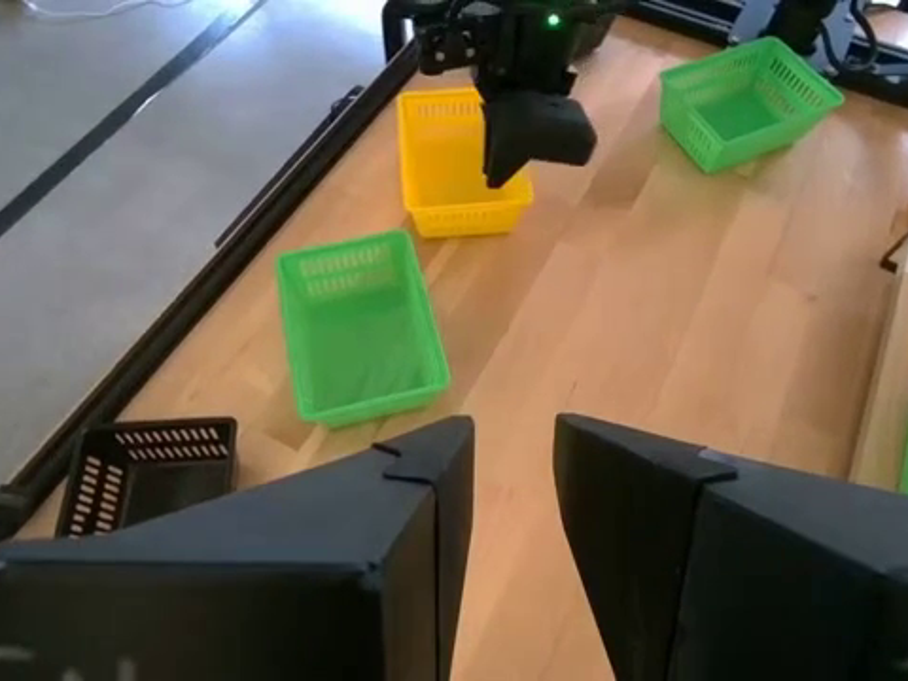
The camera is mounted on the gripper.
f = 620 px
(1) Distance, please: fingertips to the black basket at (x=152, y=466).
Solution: Estimated at 436 millimetres.
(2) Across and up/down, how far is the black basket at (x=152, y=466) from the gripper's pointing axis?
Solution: It's 241 millimetres left and 190 millimetres down in the gripper's frame.
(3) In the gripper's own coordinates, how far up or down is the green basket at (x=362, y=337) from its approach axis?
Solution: Move 117 millimetres down.
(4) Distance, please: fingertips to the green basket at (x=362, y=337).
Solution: Estimated at 426 millimetres.
